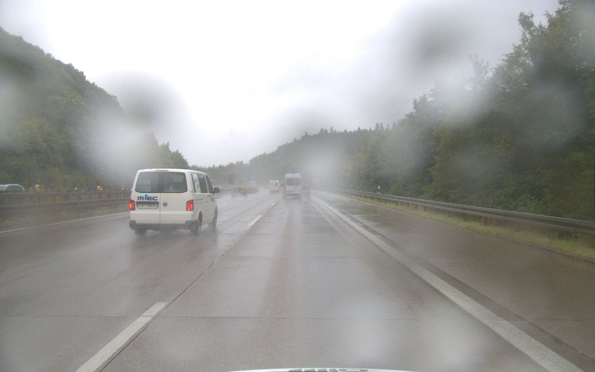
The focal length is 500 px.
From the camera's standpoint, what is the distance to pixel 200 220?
14.5 metres

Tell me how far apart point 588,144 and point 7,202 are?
2318 cm

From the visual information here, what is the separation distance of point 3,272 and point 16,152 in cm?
6714

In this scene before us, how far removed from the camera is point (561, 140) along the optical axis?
1951 cm

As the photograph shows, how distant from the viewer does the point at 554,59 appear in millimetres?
19265

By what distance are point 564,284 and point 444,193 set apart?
28418 millimetres

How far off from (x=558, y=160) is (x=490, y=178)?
478cm

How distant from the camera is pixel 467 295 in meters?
6.87

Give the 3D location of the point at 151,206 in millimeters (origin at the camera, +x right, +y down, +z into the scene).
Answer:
(-3857, 565, 12772)

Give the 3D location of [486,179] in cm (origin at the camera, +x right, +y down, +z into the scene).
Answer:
(963, -16, 2618)

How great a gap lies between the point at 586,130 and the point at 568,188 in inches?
91.1

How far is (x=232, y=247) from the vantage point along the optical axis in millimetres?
11643

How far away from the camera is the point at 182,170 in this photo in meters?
13.0

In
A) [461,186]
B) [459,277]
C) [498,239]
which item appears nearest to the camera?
[459,277]

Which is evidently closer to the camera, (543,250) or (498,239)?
(543,250)

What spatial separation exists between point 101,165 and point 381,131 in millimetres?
56049

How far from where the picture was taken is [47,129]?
75.3m

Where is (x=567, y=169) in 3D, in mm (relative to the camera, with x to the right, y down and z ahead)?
(11132, -534, 21030)

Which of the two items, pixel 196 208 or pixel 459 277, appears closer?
pixel 459 277

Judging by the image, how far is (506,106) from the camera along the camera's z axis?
926 inches

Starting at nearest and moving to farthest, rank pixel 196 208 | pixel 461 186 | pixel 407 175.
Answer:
pixel 196 208, pixel 461 186, pixel 407 175

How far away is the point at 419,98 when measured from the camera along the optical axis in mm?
44432

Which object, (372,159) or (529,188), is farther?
(372,159)
